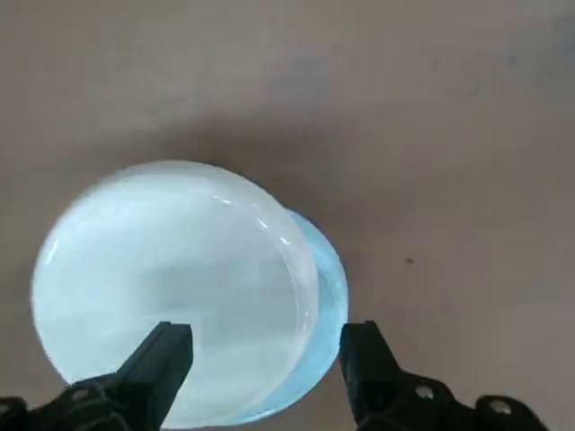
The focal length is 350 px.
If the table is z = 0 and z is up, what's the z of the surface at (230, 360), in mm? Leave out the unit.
52
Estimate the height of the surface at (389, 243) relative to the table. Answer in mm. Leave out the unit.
0
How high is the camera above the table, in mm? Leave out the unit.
234
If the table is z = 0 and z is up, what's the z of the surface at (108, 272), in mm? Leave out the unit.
51
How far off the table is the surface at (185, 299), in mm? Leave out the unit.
51
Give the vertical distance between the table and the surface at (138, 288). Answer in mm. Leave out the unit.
51
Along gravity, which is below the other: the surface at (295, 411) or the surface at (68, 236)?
surface at (295, 411)
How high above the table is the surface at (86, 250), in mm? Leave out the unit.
51
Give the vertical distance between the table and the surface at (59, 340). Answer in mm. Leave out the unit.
50
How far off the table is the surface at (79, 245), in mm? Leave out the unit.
51
